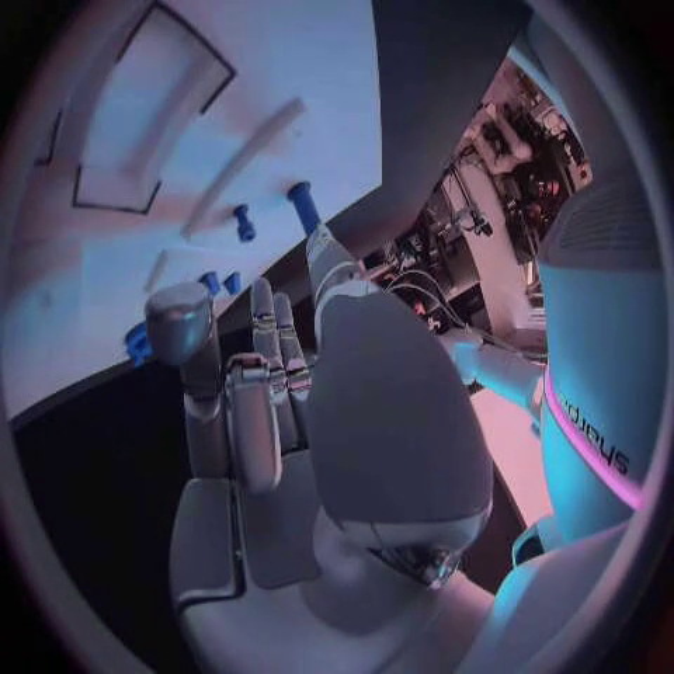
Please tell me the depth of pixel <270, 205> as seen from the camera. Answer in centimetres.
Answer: 13.9 cm.
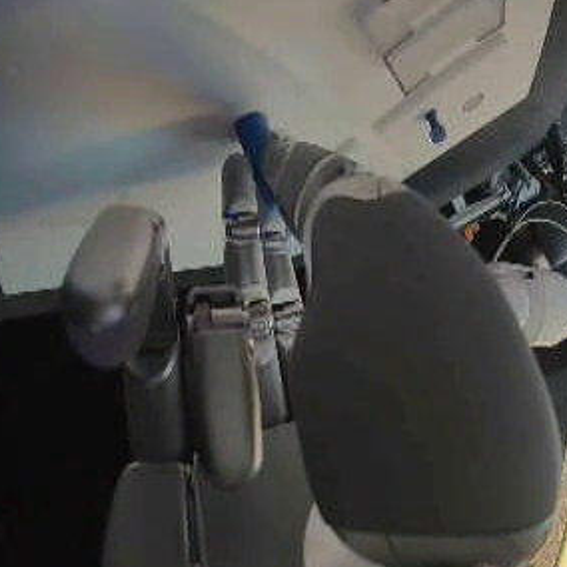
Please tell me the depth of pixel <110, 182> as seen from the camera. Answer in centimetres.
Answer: 12.2 cm.
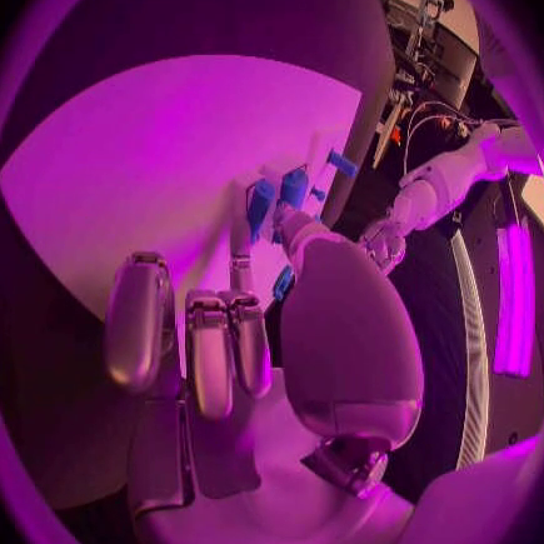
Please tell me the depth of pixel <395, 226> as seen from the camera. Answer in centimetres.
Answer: 33.0 cm.
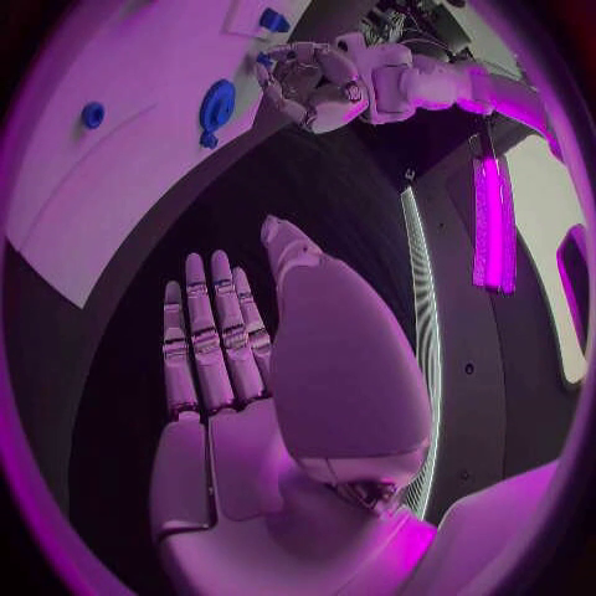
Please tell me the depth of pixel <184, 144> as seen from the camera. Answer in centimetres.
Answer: 14.9 cm.
